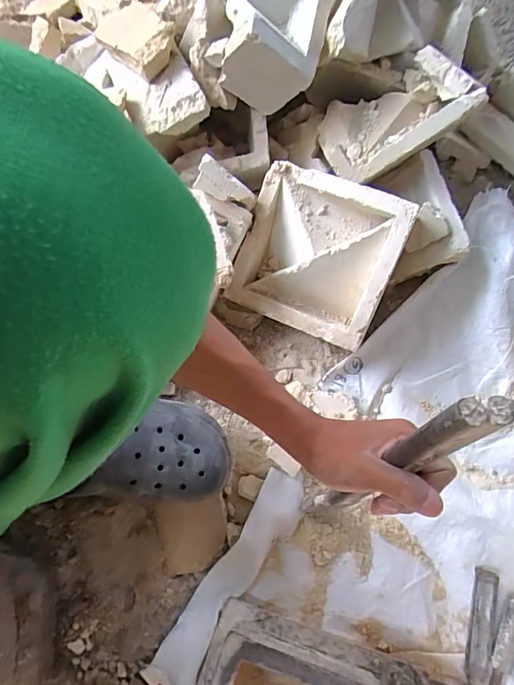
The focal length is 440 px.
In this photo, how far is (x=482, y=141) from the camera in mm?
704

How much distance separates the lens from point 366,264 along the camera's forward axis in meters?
0.572

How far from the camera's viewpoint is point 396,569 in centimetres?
56.6

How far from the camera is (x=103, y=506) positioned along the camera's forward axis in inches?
22.23

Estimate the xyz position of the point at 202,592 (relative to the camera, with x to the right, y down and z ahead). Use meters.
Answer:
(-0.069, 0.316, 0.551)

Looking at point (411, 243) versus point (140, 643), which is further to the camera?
point (411, 243)

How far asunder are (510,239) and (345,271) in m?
0.295

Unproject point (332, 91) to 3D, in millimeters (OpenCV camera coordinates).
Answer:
(109, -363, 631)

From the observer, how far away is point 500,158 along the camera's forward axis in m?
0.704

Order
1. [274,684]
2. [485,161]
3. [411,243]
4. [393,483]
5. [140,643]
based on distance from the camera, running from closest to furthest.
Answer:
1. [393,483]
2. [274,684]
3. [140,643]
4. [411,243]
5. [485,161]

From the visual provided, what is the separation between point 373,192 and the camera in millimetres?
542

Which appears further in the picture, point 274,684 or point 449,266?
point 449,266

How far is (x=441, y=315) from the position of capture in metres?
0.652

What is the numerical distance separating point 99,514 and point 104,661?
6.76 inches

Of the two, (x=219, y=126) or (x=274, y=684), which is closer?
(x=274, y=684)

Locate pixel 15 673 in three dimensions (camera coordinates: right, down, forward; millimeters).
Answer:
(-265, 363, 478)

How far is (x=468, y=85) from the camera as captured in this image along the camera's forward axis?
1.809 ft

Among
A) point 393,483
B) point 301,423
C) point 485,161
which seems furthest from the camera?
point 485,161

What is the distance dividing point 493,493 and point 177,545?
43.0 centimetres

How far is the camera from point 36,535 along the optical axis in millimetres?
564

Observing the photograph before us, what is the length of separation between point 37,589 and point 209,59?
67.0 cm

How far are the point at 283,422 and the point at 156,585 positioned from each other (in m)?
0.358

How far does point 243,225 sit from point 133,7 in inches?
13.37
